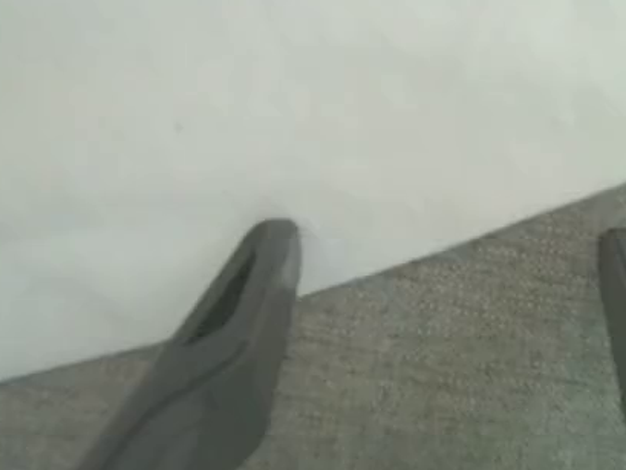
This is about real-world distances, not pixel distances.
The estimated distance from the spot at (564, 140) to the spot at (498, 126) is 1.0cm.
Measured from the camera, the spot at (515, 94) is 10.4cm away.
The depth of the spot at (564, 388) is 10.5cm.
